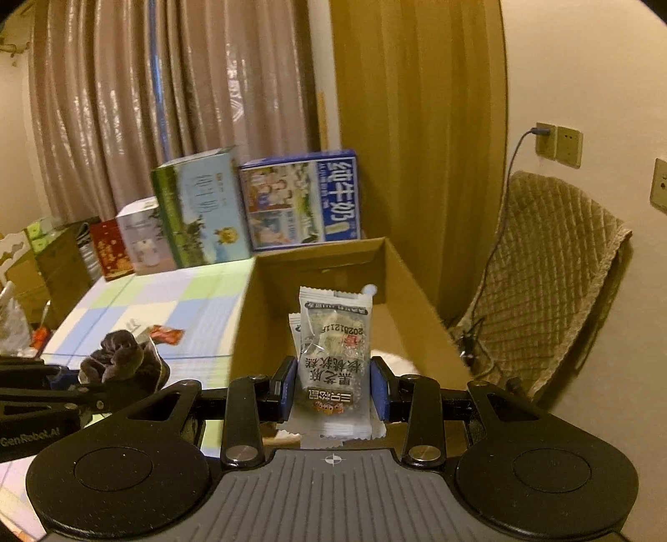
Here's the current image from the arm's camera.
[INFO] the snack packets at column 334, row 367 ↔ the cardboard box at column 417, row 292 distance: 10 inches
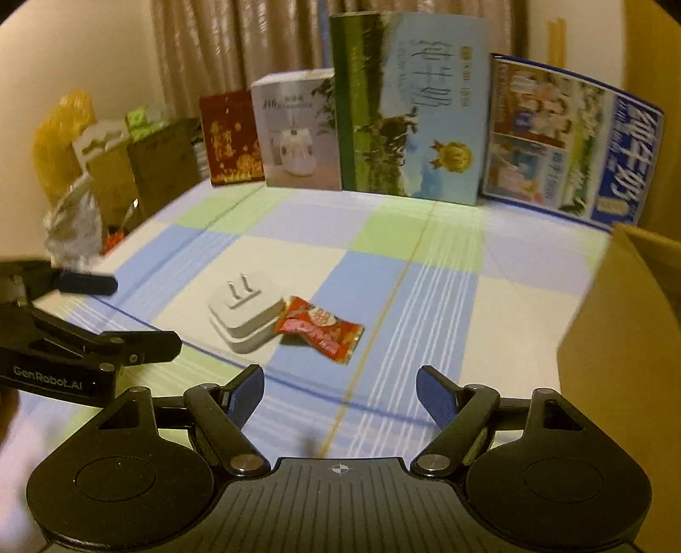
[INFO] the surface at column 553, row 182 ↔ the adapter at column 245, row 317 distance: 18 inches
